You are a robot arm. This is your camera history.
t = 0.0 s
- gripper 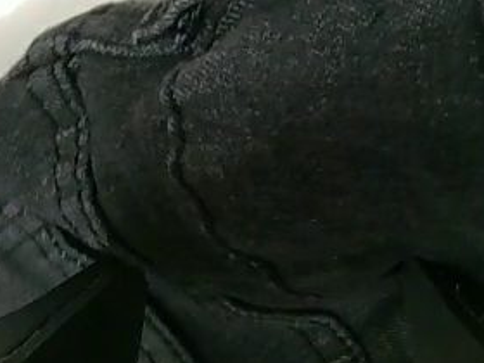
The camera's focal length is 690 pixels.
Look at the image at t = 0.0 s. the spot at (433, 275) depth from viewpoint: 4.6 inches.
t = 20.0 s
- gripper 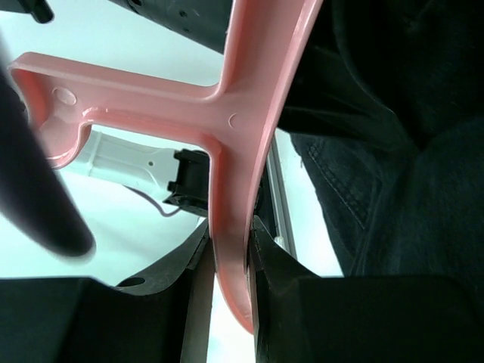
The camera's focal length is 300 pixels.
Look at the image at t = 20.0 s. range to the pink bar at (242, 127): 3.7 inches.
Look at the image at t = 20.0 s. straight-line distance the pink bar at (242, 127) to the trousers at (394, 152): 4.8 inches.
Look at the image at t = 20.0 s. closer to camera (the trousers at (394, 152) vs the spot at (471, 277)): The spot at (471, 277).
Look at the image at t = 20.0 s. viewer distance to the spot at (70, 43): 21.9 inches.
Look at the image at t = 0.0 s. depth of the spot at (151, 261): 5.8 inches.
